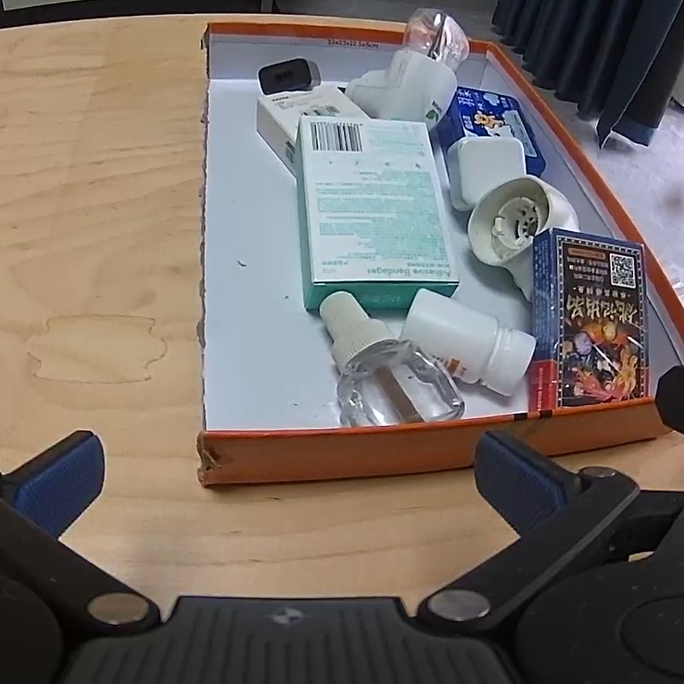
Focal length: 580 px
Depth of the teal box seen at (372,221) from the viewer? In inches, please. It's 10.6 in away.
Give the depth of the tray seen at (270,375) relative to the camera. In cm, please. 25.4 cm or so.
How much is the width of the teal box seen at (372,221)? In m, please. About 0.072 m, judging by the image.
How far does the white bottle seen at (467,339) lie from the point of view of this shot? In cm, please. The camera is 23.8 cm from the white bottle seen at (467,339).
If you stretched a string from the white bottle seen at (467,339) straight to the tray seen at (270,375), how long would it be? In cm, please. I'd say 8.7 cm.
